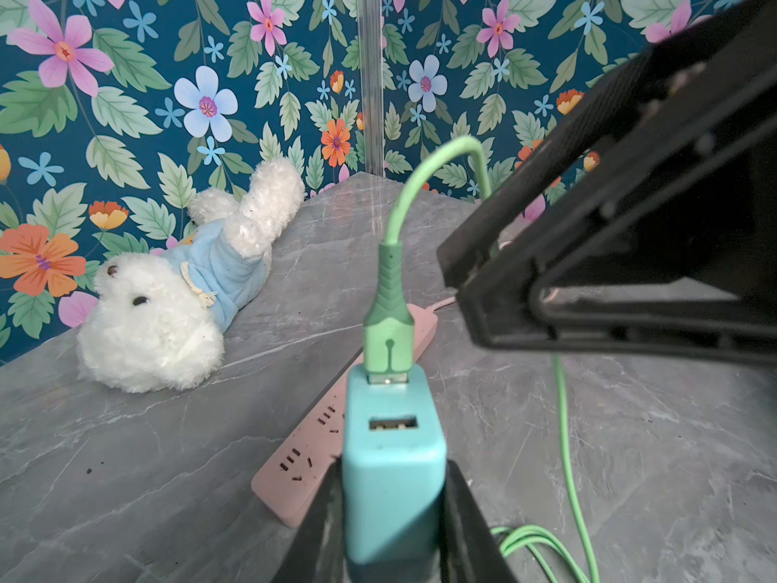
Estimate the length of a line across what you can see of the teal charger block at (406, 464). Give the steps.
Real size ≈ 2.3 cm
Opposite edges: (342, 465), (445, 464)
Size in the image = sqrt((445 - 342)^2 + (465 - 464)^2) = 103 px
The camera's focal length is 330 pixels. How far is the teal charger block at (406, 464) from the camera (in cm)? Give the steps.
Distance from the camera = focal length * real size / size in the image = 330 * 2.3 / 103 = 7.4 cm
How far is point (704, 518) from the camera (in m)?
0.251
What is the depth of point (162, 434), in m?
0.299
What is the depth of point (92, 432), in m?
0.299
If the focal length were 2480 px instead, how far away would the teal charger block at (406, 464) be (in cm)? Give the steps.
Distance from the camera = focal length * real size / size in the image = 2480 * 2.3 / 103 = 55.4 cm
